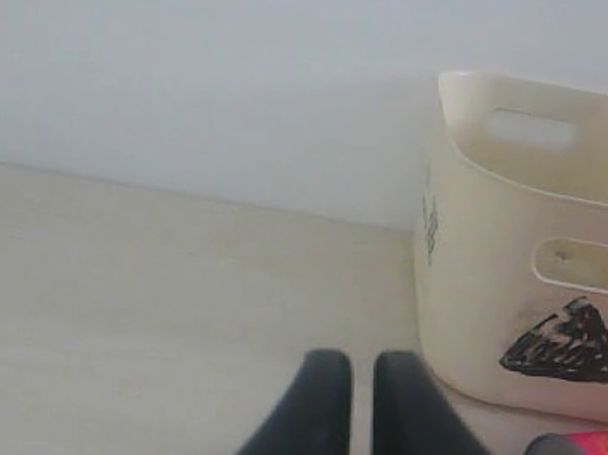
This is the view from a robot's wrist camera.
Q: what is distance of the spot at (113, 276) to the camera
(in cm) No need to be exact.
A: 56 cm
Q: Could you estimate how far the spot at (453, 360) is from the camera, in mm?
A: 486 mm
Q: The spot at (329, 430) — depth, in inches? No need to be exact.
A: 4 in
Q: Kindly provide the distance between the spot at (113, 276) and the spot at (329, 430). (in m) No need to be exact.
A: 0.48 m
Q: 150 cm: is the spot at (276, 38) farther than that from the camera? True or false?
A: False
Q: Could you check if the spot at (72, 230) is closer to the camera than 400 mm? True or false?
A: False
